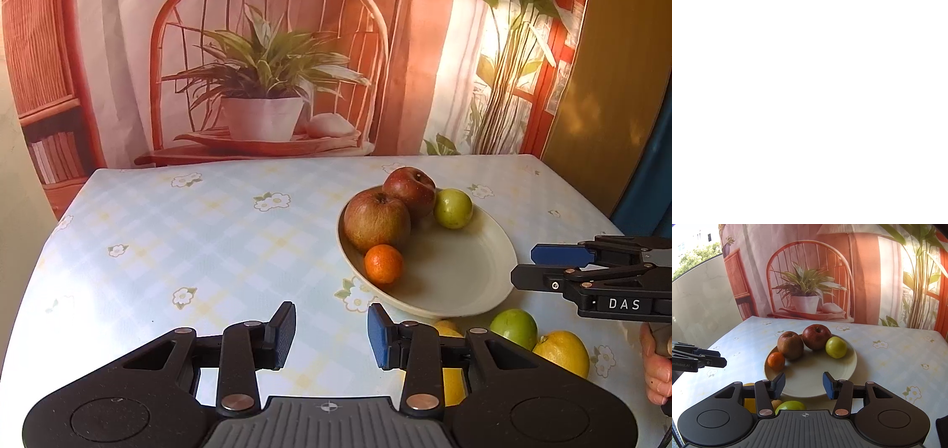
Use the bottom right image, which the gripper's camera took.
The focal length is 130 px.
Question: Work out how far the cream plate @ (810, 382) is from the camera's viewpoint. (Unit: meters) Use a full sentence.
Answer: The z-distance from the camera to the cream plate @ (810, 382) is 0.237 meters.

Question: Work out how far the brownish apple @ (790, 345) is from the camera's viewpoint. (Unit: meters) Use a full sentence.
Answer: The z-distance from the camera to the brownish apple @ (790, 345) is 0.272 meters.

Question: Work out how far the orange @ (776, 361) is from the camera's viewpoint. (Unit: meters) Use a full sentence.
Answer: The z-distance from the camera to the orange @ (776, 361) is 0.258 meters.

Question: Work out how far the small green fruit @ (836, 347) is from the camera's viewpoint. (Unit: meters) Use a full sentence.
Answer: The z-distance from the camera to the small green fruit @ (836, 347) is 0.257 meters.

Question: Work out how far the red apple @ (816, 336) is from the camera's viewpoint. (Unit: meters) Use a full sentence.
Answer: The z-distance from the camera to the red apple @ (816, 336) is 0.281 meters.

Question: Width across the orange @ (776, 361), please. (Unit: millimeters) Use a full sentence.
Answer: The real-world width of the orange @ (776, 361) is close to 40 millimeters.

